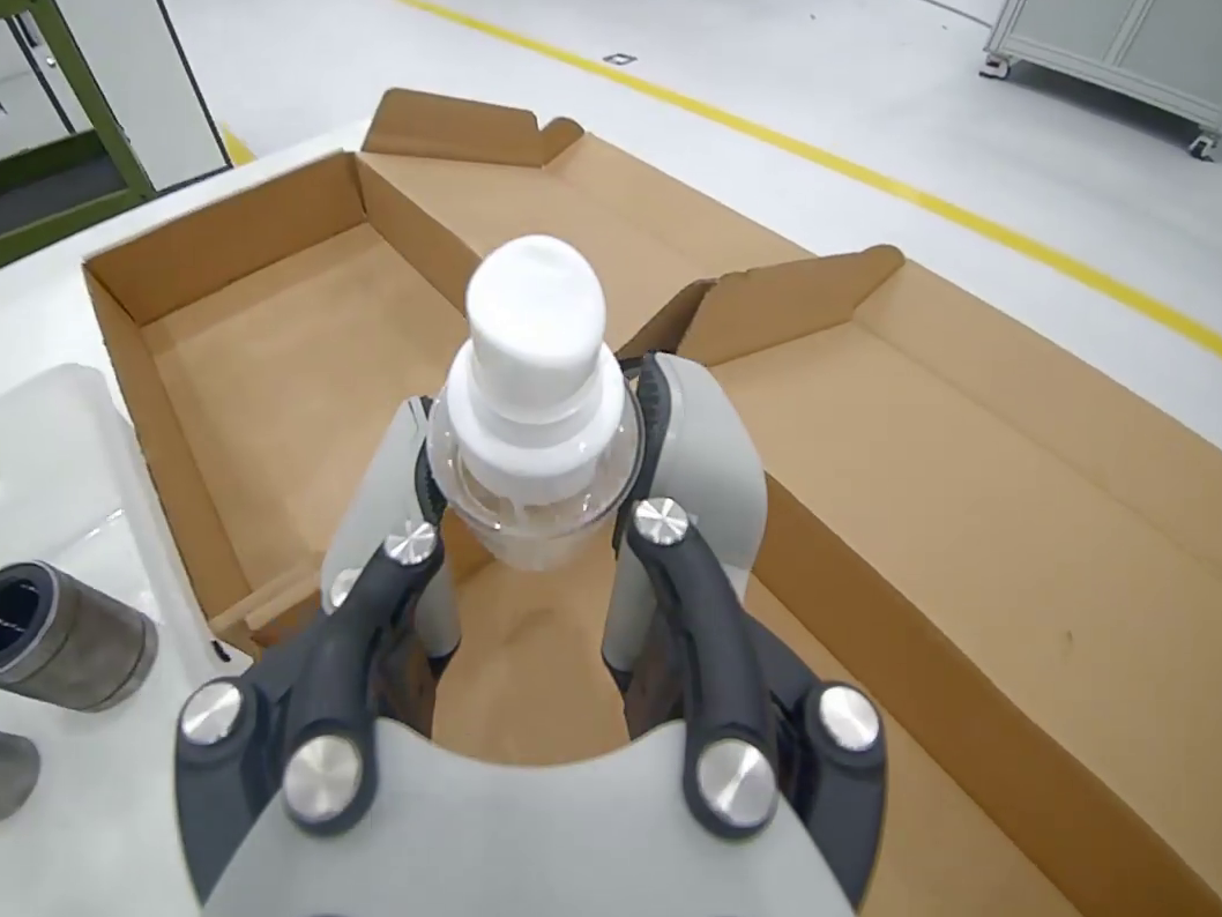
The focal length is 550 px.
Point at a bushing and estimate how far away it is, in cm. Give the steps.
Position in the image: (51, 633)
Edge pixels: (35, 700), (72, 576)
Apparent size = √((72 - 35)² + (700 - 576)²) = 129 px
True size ≈ 5.5 cm
Distance = focal length · true size / apparent size = 550 · 5.5 / 129 = 23.4 cm
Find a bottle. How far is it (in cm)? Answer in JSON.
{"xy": [536, 366], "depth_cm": 7.3}
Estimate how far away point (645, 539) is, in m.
0.087
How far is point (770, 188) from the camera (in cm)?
163.8
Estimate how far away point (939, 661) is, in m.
0.203
